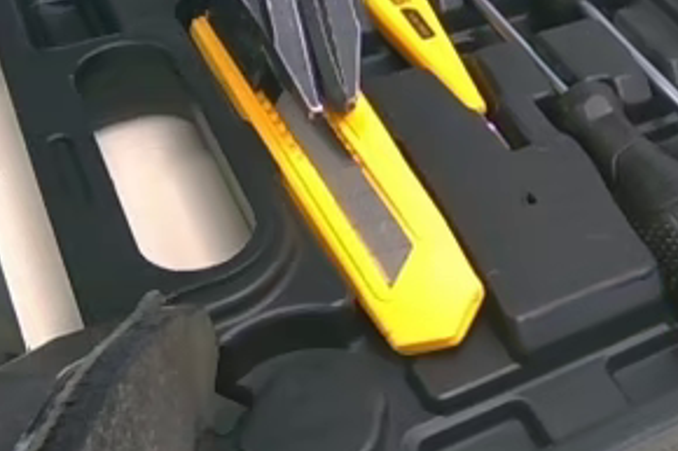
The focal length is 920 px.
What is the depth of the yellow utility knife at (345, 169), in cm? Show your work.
Real size ≈ 2.8 cm
Edges: (296, 201), (392, 139)
Size in the image = √((392 - 296)² + (201 - 139)²) = 114 px
Depth = focal length · real size / size in the image = 920 · 2.8 / 114 = 22.6 cm
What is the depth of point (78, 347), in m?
0.077
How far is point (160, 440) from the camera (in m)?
0.081
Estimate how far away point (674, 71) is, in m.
0.261
